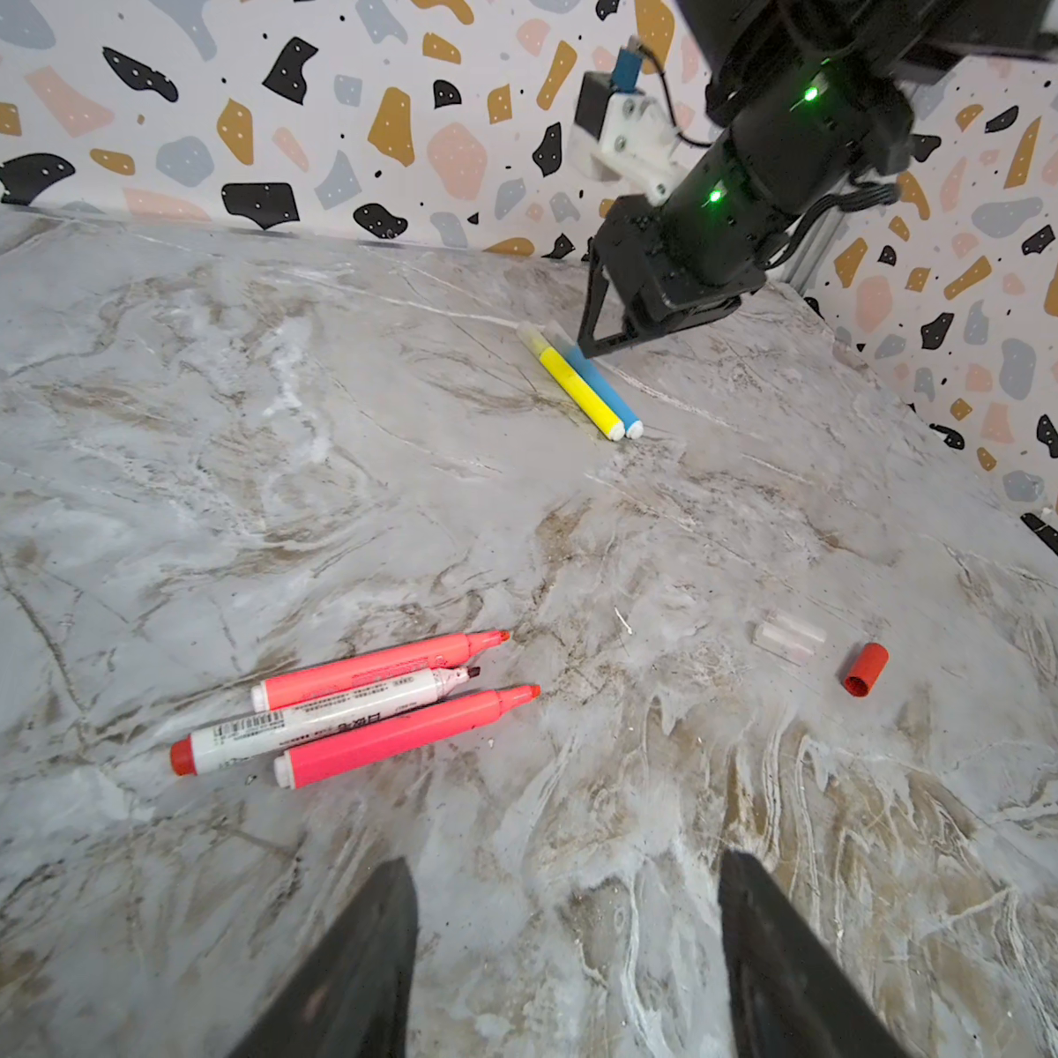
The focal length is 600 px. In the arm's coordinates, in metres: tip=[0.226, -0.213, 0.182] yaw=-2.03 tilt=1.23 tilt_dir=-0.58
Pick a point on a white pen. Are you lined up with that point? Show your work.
White pen: pixel (324, 719)
Going straight down, the gripper lands at: (416, 1039)
Offset right in the picture ≈ -0.058 m
Offset up in the picture ≈ 0.101 m
Picture right, in the arm's axes = (cos(yaw), sin(yaw)) = (cos(-2.03), sin(-2.03)) = (-0.443, -0.896)
Picture up, in the arm's axes = (-sin(yaw), cos(yaw)) = (0.896, -0.443)
Move = offset right × picture right + offset up × picture up = -0.058 × (-0.443, -0.896) + 0.101 × (0.896, -0.443) = (0.116, 0.007) m
Goal = tip + move = (0.226, -0.213) + (0.116, 0.007) = (0.342, -0.206) m
Distance to move = √(0.116² + 0.007²) = 0.116 m
Lined up (within 0.02 m)? 0.116 ≥ 0.02, so no
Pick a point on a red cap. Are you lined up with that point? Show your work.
Red cap: pixel (865, 669)
Going straight down, the gripper lands at: (416, 1039)
Offset right in the picture ≈ 0.253 m
Offset up in the picture ≈ 0.181 m
Picture right, in the arm's axes = (cos(yaw), sin(yaw)) = (cos(-2.03), sin(-2.03)) = (-0.443, -0.896)
Picture up, in the arm's axes = (-sin(yaw), cos(yaw)) = (0.896, -0.443)
Move = offset right × picture right + offset up × picture up = 0.253 × (-0.443, -0.896) + 0.181 × (0.896, -0.443) = (0.050, -0.307) m
Goal = tip + move = (0.226, -0.213) + (0.050, -0.307) = (0.276, -0.520) m
Distance to move = √(0.050² + (-0.307)²) = 0.311 m
Lined up (within 0.02 m)? 0.311 ≥ 0.02, so no
